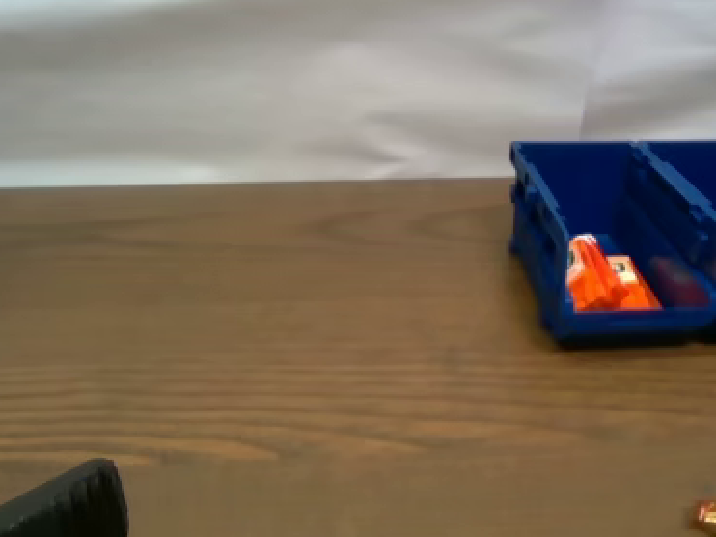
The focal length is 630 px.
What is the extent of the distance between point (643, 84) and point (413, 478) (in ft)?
1.409

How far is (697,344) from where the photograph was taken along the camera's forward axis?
378 mm

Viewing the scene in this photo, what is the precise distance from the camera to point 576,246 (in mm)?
404

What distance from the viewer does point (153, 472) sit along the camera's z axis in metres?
0.319

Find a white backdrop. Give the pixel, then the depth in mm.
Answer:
(195, 41), 542 mm

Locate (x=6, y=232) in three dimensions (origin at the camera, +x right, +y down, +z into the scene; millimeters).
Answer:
(-290, -29, 544)

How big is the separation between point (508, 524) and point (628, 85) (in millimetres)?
427

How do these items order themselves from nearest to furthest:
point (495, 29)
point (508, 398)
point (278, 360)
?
point (508, 398), point (278, 360), point (495, 29)

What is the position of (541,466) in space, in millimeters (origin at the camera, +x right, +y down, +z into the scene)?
(93, 100, 307)

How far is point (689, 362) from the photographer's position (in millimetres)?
366

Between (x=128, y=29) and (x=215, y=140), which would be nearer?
(x=128, y=29)

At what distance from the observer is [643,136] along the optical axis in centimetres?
57.4

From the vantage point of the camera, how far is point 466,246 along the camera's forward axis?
49.7 cm

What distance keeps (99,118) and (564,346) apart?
44.9 cm

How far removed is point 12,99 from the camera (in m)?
0.575

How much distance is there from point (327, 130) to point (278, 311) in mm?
214

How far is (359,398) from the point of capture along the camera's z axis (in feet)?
1.166

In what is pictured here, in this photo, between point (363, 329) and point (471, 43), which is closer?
point (363, 329)
